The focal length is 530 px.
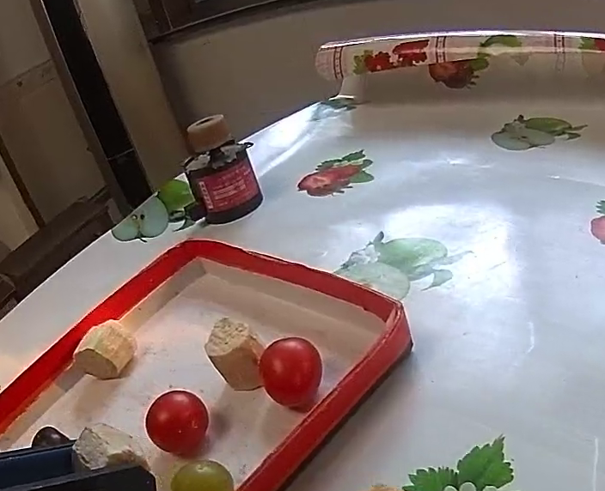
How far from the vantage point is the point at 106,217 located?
1618mm

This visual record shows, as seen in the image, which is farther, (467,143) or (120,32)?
(120,32)

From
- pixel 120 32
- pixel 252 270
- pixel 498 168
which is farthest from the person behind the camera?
pixel 120 32

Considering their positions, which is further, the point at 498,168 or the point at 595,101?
the point at 595,101

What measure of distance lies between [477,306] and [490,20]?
3.975 ft

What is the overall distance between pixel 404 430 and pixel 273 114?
1796 mm

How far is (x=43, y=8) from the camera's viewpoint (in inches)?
64.77

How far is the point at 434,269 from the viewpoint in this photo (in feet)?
1.06

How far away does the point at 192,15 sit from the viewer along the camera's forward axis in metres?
2.07

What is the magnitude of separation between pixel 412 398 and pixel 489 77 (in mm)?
457

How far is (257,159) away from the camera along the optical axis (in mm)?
568

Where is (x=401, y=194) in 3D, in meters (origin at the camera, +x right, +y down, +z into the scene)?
(0.078, -0.042, 0.420)

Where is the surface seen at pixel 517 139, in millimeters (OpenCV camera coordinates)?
(196, -109, 467)

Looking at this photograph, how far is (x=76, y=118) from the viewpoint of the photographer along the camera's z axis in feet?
6.59

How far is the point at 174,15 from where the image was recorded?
2021 millimetres

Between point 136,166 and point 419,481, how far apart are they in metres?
1.97

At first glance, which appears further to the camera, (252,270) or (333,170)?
(333,170)

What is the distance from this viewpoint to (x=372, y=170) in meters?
0.48

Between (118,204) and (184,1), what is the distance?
2.916 ft

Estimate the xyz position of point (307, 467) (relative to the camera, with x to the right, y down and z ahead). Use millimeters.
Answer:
(1, 99, 224)

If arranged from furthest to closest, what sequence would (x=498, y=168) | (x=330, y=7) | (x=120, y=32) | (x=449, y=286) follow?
(x=120, y=32)
(x=330, y=7)
(x=498, y=168)
(x=449, y=286)

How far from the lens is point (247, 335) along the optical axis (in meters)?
0.27

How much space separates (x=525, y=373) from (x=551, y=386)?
15 millimetres
